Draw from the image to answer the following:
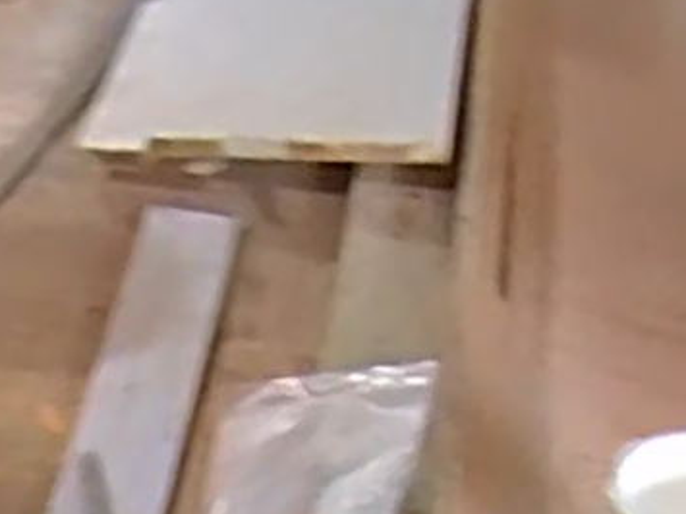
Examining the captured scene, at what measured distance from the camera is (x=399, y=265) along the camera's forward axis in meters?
1.038

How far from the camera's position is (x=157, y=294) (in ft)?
3.245

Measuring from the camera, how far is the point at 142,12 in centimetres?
120.6

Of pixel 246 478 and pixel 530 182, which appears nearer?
pixel 246 478

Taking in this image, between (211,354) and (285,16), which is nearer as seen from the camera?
(211,354)

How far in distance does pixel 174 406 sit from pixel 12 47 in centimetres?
43.2

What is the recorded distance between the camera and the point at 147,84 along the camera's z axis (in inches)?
45.20

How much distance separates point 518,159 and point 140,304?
324mm

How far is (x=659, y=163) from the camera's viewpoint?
1.122m

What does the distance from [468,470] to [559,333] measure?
16.8 centimetres

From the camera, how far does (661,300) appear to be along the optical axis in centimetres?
103.1

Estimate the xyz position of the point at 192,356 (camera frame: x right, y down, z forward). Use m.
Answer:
(-0.099, 0.065, 0.943)

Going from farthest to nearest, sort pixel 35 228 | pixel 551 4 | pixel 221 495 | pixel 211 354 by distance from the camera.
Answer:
pixel 551 4 > pixel 35 228 > pixel 211 354 > pixel 221 495

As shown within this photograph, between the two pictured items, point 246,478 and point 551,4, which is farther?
point 551,4

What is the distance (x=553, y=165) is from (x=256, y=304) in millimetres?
265

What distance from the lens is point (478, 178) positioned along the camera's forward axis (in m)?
1.050

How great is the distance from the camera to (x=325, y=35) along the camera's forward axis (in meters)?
1.171

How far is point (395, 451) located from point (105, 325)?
9.53 inches

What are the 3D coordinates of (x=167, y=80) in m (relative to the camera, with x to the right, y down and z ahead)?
(-0.141, -0.142, 1.148)

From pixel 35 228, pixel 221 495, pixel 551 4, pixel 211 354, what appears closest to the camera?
pixel 221 495

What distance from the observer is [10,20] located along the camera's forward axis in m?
1.232

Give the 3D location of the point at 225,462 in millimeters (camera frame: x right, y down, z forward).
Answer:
(-71, 124, 869)

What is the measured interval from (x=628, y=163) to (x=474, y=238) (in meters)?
0.183
